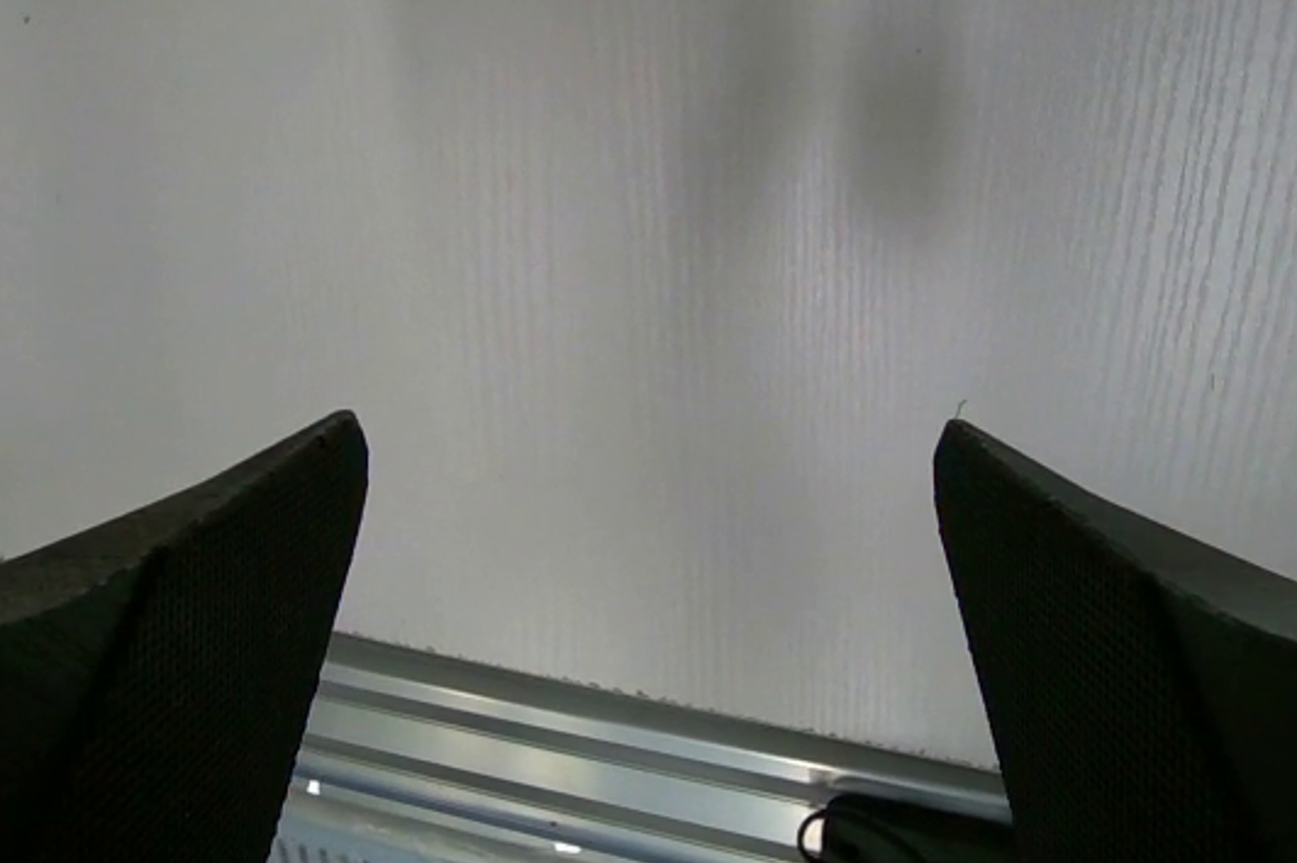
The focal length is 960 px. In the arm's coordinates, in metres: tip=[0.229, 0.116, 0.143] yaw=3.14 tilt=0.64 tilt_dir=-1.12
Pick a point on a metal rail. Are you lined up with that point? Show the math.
Metal rail: pixel (615, 764)
Where the gripper would land if lowered vertically: (799, 252)
Offset right in the picture ≈ -0.060 m
Offset up in the picture ≈ -0.199 m
Picture right, in the arm's axes = (cos(yaw), sin(yaw)) = (cos(3.14), sin(3.14)) = (-1.000, 0.002)
Picture up, in the arm's axes = (-sin(yaw), cos(yaw)) = (-0.002, -1.000)
Move = offset right × picture right + offset up × picture up = -0.060 × (-1.000, 0.002) + (-0.199) × (-0.002, -1.000) = (0.060, 0.199) m
Target = tip + move = (0.229, 0.116) + (0.060, 0.199) = (0.289, 0.315) m
Length of the move = √(0.060² + 0.199²) = 0.208 m
Lined up (within 0.02 m)? 0.208 ≥ 0.02, so no
